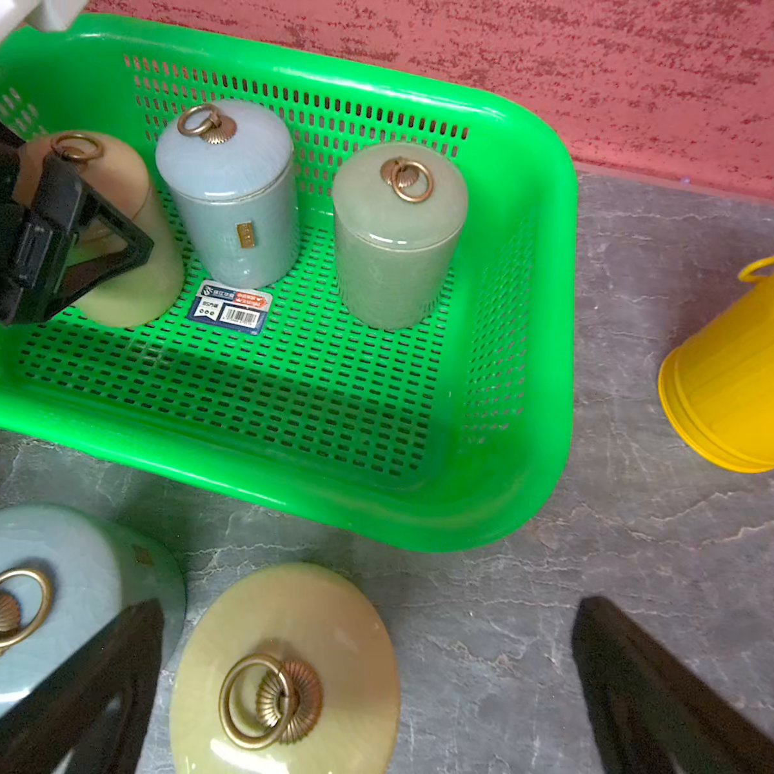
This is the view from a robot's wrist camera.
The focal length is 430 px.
What left/right and up/down correction puts the grey-blue tea canister at (224, 149) dead ahead of the jaws? Left 3.1 inches, then up 3.4 inches.
Distance between end-effector fingertips and the small sticker at (224, 307)? Approx. 10.2 inches.
depth from camera for the bright green basket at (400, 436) Approx. 11.0 inches.
how far do I still have to push forward to be even with the grey-blue tea canister at (224, 149) Approx. 8.4 inches.
To get my fingers lined up with the bright green basket, which way and how far do I move sideways? Right 0.9 inches.
